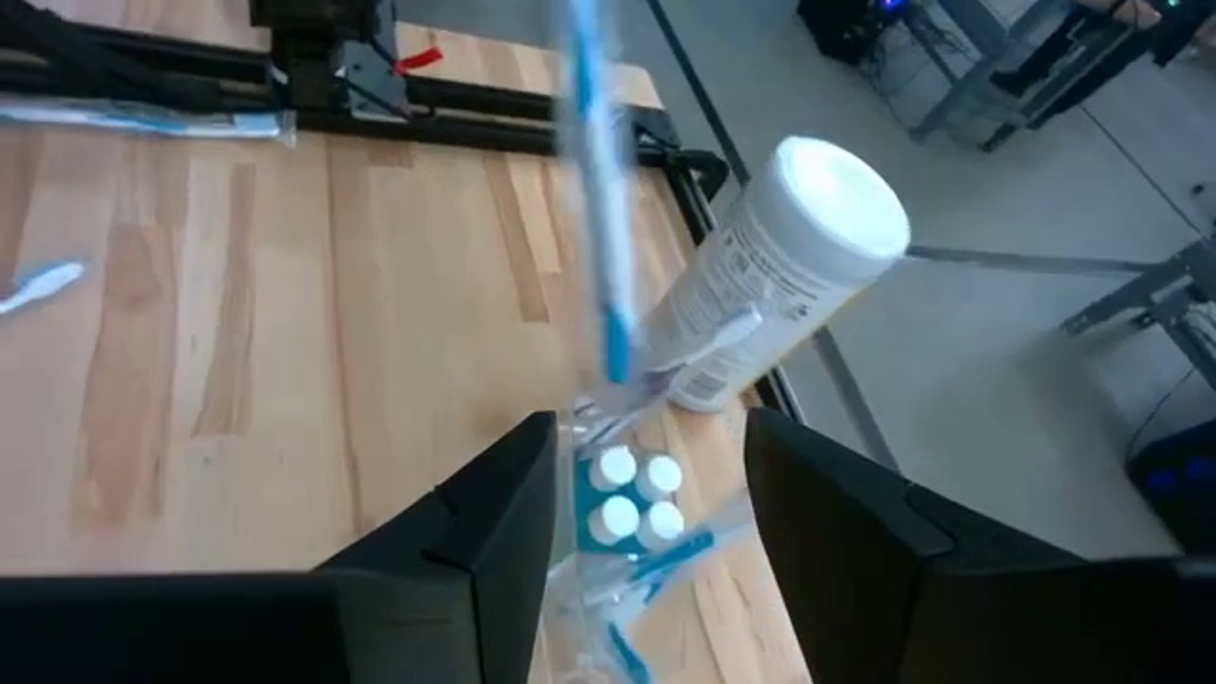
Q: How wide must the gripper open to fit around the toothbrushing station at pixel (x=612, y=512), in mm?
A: Around 57 mm.
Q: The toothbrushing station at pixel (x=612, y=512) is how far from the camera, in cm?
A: Around 34.3 cm.
